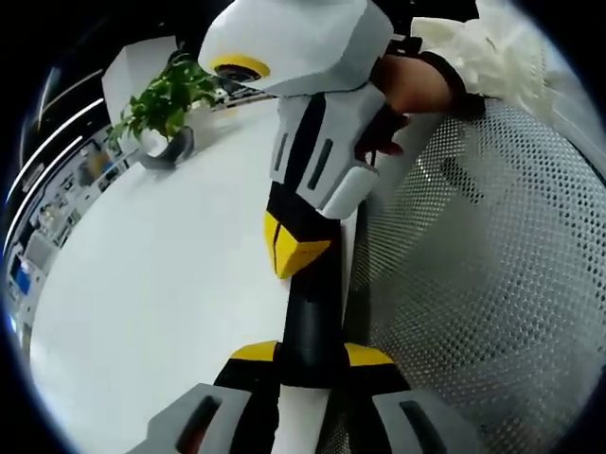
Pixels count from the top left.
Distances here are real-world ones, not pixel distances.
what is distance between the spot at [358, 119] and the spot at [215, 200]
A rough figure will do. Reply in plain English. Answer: 239 mm
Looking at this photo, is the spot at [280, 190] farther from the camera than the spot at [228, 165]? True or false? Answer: False
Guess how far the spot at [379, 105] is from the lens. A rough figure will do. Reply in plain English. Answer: 63 mm or so.
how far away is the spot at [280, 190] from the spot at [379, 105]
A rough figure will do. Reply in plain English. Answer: It comes to 79 mm.
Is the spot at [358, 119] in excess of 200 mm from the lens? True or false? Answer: False
